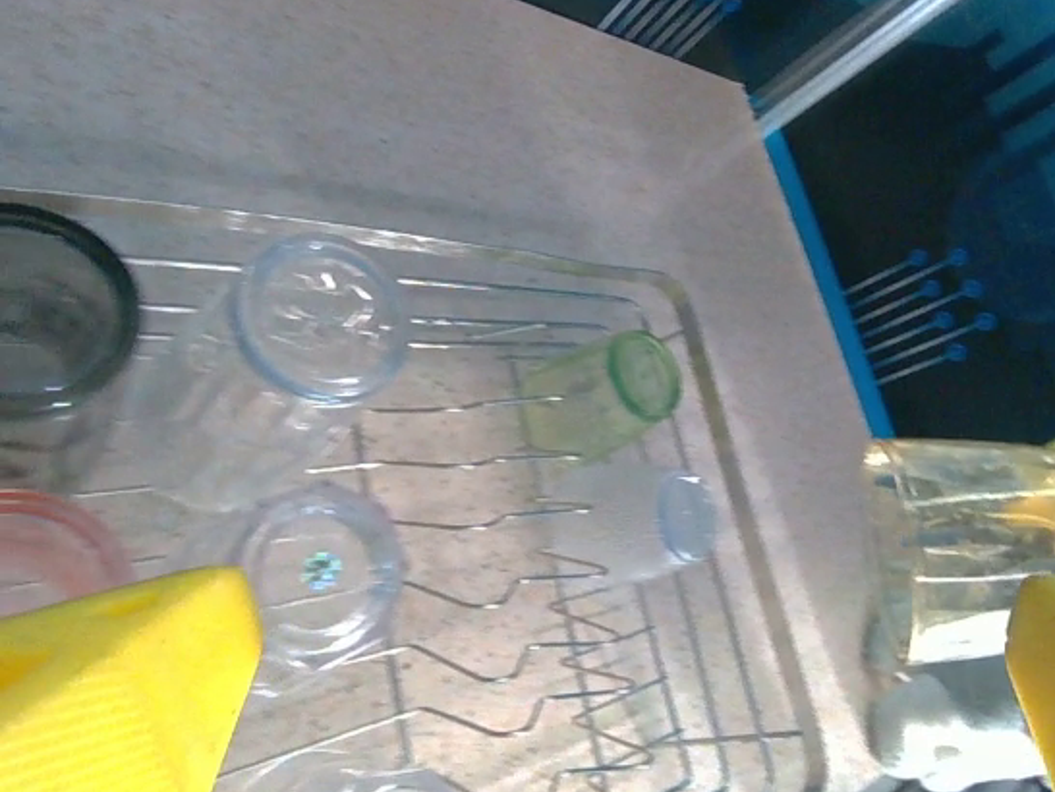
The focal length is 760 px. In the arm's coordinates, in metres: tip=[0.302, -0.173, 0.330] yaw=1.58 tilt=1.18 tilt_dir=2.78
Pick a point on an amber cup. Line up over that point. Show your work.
Amber cup: pixel (978, 543)
Going straight down, the gripper lands at: (103, 741)
Error right in the image ≈ 0.157 m
Error up in the image ≈ 0.047 m
Image right, in the arm's axes = (cos(yaw), sin(yaw)) = (cos(1.58), sin(1.58)) = (-0.009, 1.000)
Image up, in the arm's axes = (-sin(yaw), cos(yaw)) = (-1.000, -0.009)
Move = error right × image right + error up × image up = 0.157 × (-0.009, 1.000) + 0.047 × (-1.000, -0.009) = (-0.048, 0.157) m
Goal = tip + move = (0.302, -0.173) + (-0.048, 0.157) = (0.254, -0.016) m
Length of the move = √((-0.048)² + 0.157²) = 0.164 m
Lined up before moving (within 0.02 m)? 0.164 ≥ 0.02, so no
